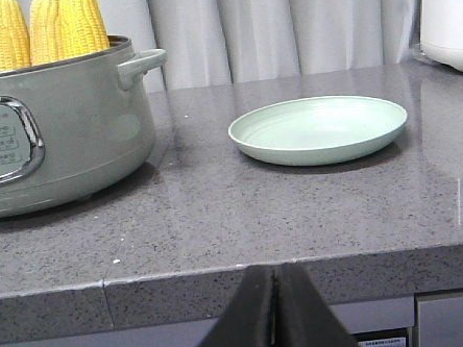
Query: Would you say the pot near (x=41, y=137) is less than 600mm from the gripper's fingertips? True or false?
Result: True.
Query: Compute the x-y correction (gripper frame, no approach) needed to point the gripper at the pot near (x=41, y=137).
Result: Left 195mm; down 58mm.
